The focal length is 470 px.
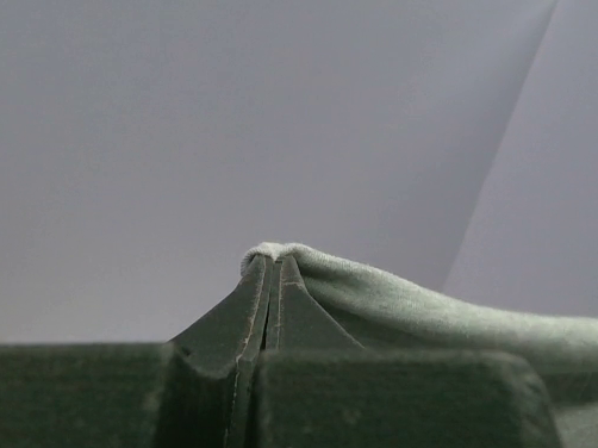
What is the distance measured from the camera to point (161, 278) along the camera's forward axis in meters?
0.826

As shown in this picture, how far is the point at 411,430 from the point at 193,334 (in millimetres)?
61

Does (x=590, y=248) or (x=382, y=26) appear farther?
(x=590, y=248)

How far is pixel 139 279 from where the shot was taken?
0.811m

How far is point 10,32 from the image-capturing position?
57.8 centimetres

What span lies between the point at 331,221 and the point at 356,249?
10.2 centimetres

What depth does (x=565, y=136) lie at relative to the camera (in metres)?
0.883

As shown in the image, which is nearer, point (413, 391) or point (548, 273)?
point (413, 391)

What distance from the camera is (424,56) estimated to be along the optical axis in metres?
0.828

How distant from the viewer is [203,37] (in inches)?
26.45

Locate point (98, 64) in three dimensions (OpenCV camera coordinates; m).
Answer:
(-0.279, -0.221, 0.635)

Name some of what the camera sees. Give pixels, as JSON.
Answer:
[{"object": "clothing", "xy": [412, 302]}]

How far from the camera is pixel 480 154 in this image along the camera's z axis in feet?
3.277

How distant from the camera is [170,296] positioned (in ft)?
2.791

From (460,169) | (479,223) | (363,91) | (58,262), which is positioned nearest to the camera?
(58,262)

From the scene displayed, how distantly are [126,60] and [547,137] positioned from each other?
30.95 inches

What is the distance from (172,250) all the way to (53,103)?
11.92 inches

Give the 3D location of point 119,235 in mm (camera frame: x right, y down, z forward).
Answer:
(-293, 18, 760)
